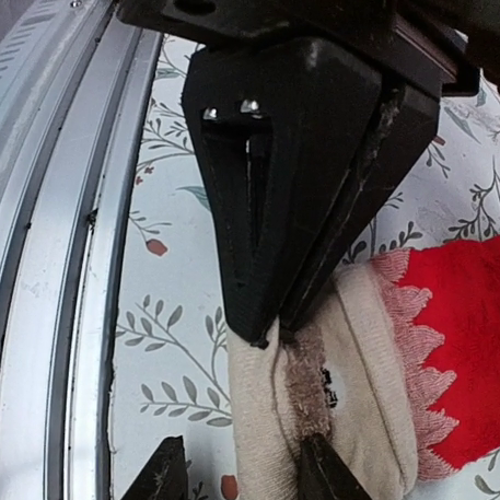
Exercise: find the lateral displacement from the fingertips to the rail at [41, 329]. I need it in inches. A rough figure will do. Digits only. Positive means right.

-3

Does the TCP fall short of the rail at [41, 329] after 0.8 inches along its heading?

yes

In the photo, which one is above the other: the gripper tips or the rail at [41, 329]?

the rail at [41, 329]

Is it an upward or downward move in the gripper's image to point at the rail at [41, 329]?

up

